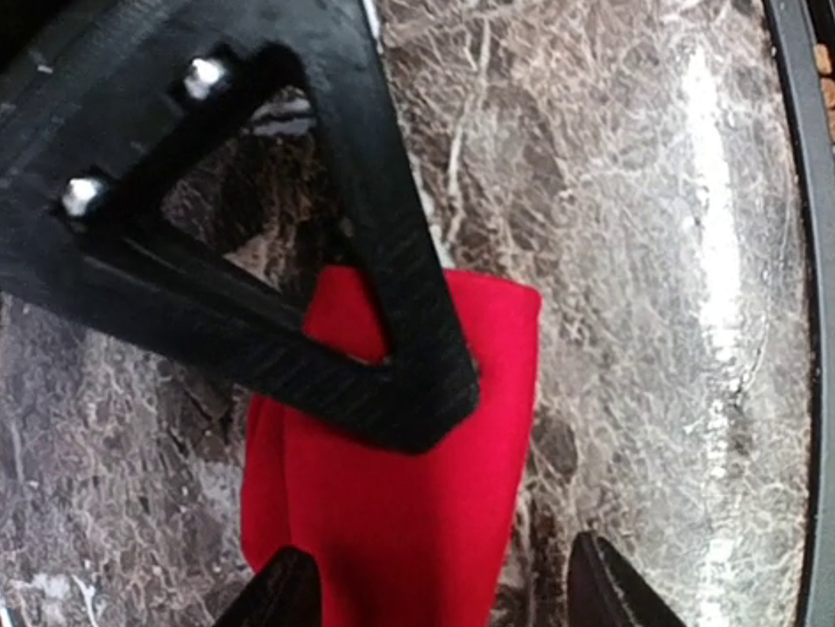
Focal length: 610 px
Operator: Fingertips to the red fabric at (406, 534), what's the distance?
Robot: 0.3 inches
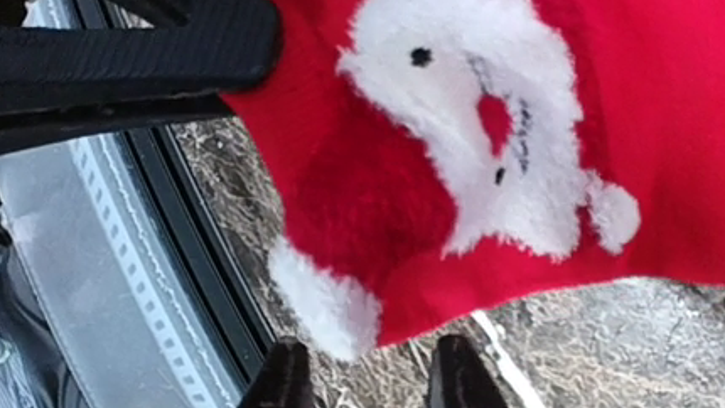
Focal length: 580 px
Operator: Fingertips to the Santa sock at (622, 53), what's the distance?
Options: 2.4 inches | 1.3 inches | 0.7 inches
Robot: 2.4 inches
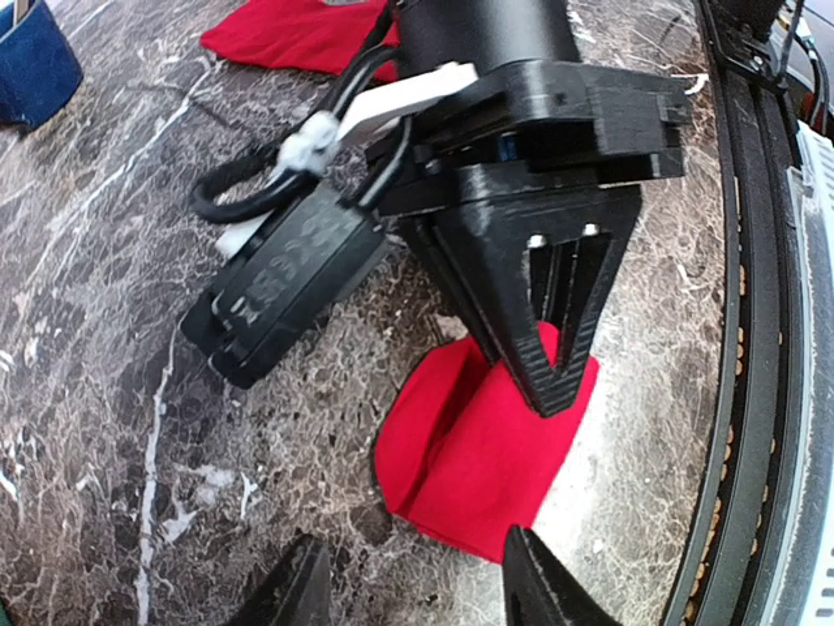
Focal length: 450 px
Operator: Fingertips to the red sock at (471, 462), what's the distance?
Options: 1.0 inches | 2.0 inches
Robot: 2.0 inches
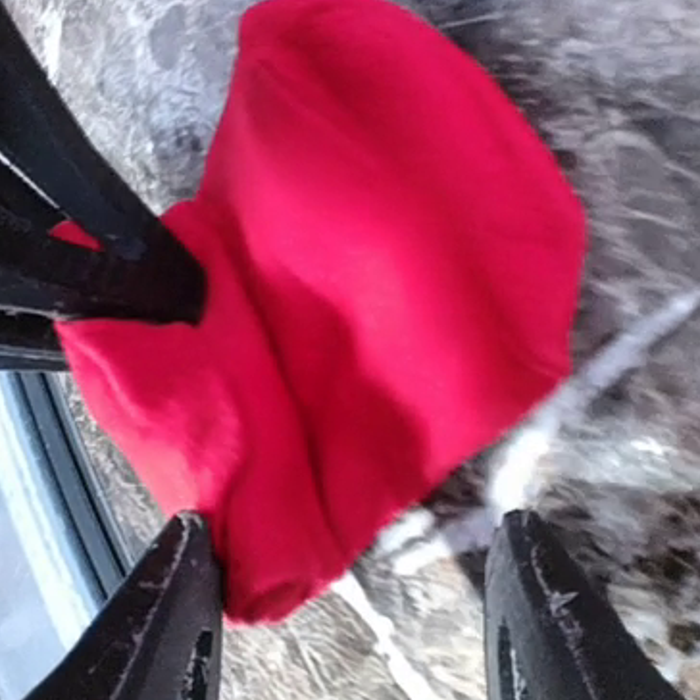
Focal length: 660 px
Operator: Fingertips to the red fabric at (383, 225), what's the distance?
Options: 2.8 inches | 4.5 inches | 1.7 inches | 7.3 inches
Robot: 1.7 inches
